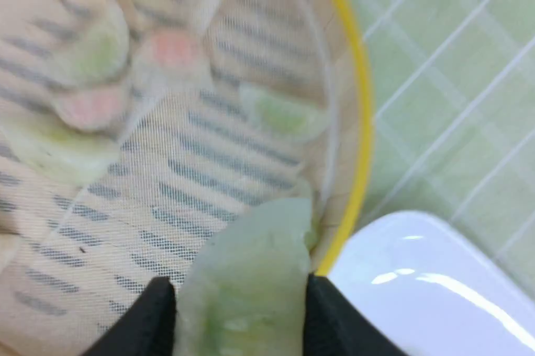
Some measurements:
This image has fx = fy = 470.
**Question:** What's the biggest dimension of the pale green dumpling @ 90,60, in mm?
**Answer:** 44

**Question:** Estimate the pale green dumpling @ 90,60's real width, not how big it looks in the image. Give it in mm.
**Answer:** 27

